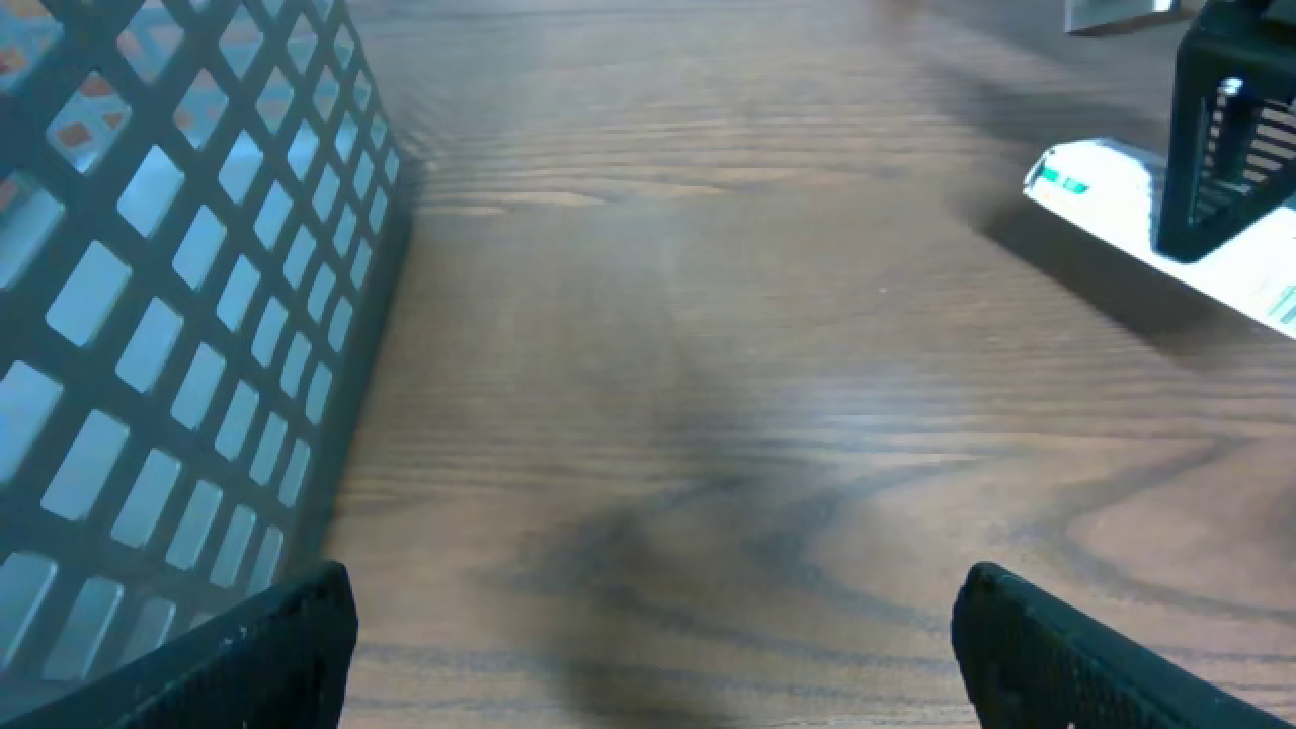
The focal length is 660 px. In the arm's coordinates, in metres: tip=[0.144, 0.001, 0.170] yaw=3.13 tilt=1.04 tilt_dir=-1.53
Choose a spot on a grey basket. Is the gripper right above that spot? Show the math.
Grey basket: pixel (205, 229)
Where the gripper would land: (691, 720)
Offset right in the picture: about -0.143 m
Offset up in the picture: about 0.122 m
Picture right, in the arm's axes = (cos(yaw), sin(yaw)) = (cos(3.13), sin(3.13)) = (-1.000, 0.012)
Picture up, in the arm's axes = (-sin(yaw), cos(yaw)) = (-0.012, -1.000)
Move = offset right * picture right + offset up * picture up = -0.143 * (-1.000, 0.012) + 0.122 * (-0.012, -1.000) = (0.142, -0.124) m
Target = tip + move = (0.144, 0.001) + (0.142, -0.124) = (0.286, -0.123) m
Length of the move = sqrt(0.142^2 + (-0.124)^2) = 0.189 m
Lined up (within 0.02 m)? 0.189 >= 0.02, so no
